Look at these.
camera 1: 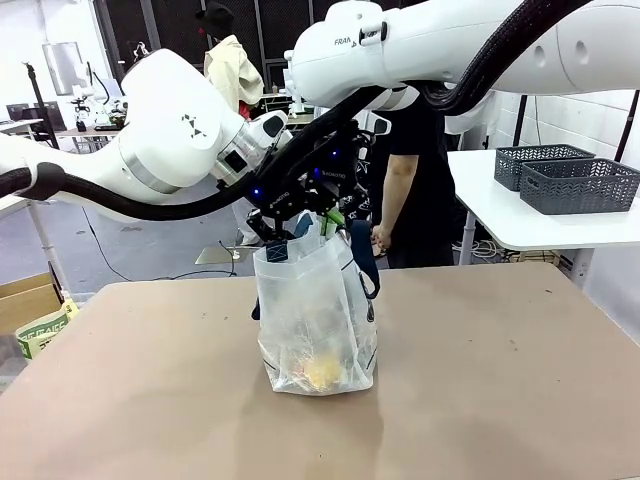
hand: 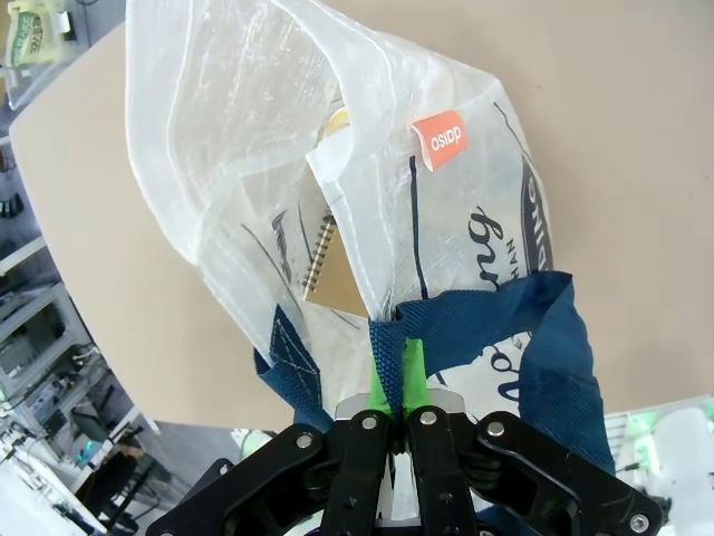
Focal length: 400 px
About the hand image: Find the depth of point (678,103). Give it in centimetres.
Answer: 26.6 cm
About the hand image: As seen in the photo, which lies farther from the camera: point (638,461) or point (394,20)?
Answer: point (638,461)
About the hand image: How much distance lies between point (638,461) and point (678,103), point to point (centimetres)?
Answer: 66.1 cm
